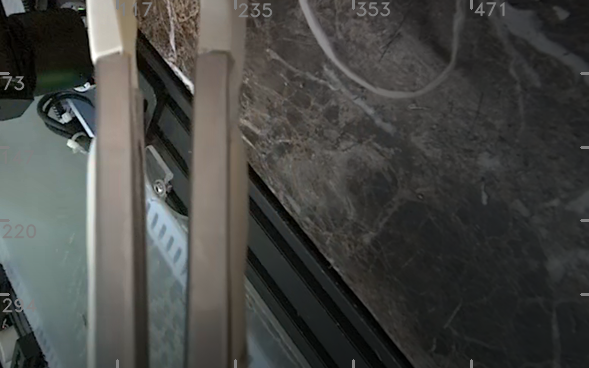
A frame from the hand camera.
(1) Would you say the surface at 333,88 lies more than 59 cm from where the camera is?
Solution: No.
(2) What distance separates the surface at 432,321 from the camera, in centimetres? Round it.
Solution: The surface at 432,321 sits 28 cm from the camera.
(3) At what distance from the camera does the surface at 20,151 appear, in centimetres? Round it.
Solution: The estimated depth of the surface at 20,151 from the camera is 55 cm.
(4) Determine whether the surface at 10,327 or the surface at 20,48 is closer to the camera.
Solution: Between the surface at 10,327 and the surface at 20,48, the one closer to the camera is the surface at 20,48.
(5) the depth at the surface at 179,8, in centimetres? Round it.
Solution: In camera coordinates, the surface at 179,8 has a depth of 32 cm.
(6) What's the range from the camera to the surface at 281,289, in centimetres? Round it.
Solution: The estimated depth of the surface at 281,289 from the camera is 33 cm.
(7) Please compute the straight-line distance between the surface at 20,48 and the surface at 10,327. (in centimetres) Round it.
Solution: The direct distance between the surface at 20,48 and the surface at 10,327 works out to 56 cm.
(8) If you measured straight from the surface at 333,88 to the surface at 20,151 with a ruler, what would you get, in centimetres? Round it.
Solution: The surface at 333,88 and the surface at 20,151 are 44 cm apart.
